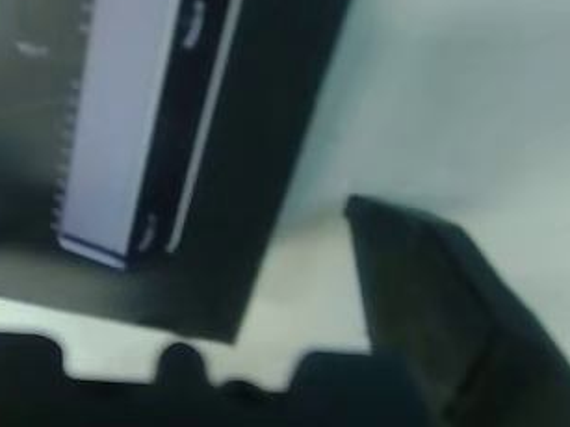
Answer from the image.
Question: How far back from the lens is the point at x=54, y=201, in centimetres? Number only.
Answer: 8.7

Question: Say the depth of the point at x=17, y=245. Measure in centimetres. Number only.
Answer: 8.9

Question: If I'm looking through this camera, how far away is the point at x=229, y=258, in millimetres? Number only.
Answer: 96

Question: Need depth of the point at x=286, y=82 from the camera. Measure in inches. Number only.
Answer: 3.4

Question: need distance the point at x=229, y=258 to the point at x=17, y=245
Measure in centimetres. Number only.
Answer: 3.8

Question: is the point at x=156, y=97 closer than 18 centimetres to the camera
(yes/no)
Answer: Yes

